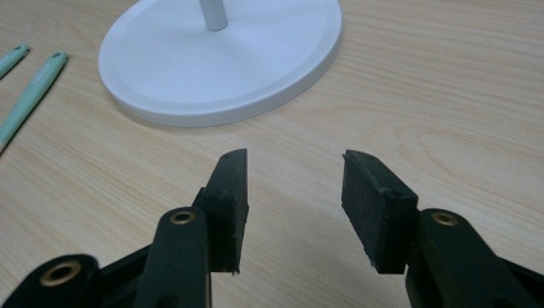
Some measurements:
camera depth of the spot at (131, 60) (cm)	22.8
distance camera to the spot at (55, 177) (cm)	18.4
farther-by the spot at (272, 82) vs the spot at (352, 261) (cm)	5.8
